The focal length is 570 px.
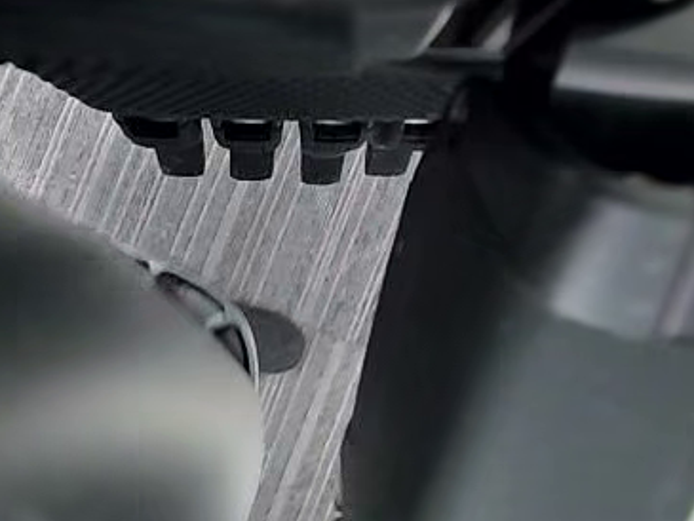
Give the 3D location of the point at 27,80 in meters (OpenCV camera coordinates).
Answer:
(-0.333, -0.188, 0.568)

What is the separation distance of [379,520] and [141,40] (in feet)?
0.176

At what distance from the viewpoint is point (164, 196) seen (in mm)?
591

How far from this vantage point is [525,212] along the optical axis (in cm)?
4.4

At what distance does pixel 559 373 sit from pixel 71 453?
0.070 metres

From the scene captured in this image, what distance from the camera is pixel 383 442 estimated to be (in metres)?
0.060

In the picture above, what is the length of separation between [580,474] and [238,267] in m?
0.575

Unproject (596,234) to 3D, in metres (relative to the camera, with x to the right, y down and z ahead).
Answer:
(0.017, -0.002, 0.041)

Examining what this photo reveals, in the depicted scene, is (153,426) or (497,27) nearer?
(497,27)

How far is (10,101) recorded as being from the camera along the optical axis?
0.564 m

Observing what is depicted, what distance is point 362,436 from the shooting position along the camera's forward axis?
2.56 inches

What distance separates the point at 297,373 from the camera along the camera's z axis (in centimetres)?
62.6

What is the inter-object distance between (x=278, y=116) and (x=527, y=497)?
0.054m

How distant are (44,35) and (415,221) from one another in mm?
40

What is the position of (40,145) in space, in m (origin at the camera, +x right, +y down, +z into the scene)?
(-0.320, -0.121, 0.568)

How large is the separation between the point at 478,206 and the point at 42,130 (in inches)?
24.76

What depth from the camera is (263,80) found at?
6.1cm

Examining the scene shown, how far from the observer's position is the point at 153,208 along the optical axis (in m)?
0.588

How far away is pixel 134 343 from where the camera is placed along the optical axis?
11.7 cm

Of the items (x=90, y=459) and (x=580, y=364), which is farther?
(x=90, y=459)
